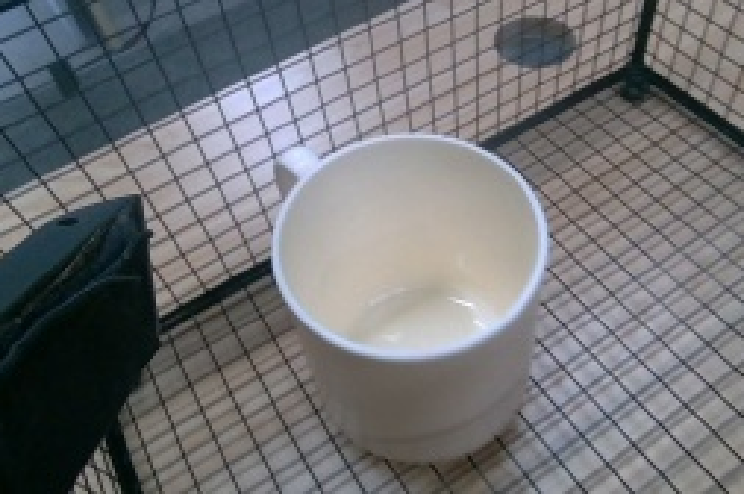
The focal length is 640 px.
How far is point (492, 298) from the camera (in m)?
0.264
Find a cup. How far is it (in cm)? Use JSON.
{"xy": [413, 227], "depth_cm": 25.5}
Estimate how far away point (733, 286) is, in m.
0.277
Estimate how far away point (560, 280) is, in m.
0.288
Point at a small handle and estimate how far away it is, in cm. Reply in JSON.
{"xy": [298, 160], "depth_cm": 23.7}
